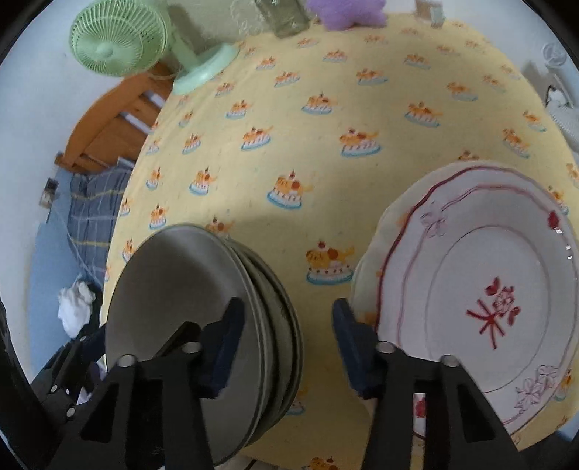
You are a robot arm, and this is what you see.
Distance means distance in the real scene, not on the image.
distance from point (419, 90) to point (201, 72): 395 millimeters
closer to camera (point (306, 427) vs point (212, 84)): point (306, 427)
closest between point (203, 393) and point (254, 65): point (203, 393)
point (339, 198) depth: 185 millimeters
depth at point (201, 72): 346 millimeters
